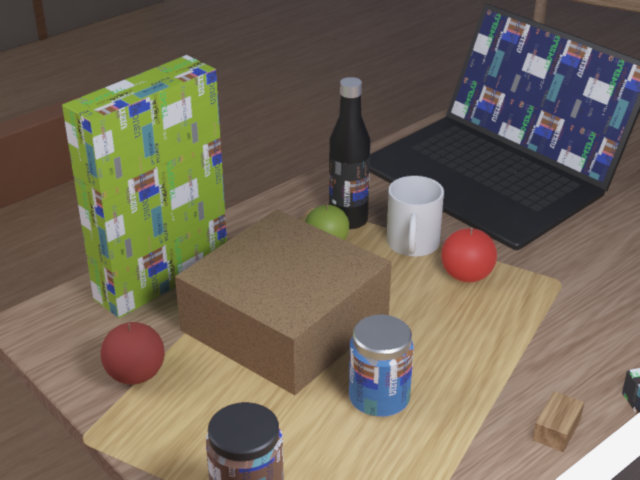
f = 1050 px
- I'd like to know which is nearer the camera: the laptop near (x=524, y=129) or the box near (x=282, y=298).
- The box
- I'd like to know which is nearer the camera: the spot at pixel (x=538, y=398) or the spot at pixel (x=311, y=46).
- The spot at pixel (x=538, y=398)
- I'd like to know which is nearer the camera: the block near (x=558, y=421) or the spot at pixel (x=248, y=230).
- The block near (x=558, y=421)
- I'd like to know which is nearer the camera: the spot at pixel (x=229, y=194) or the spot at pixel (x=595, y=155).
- The spot at pixel (x=595, y=155)
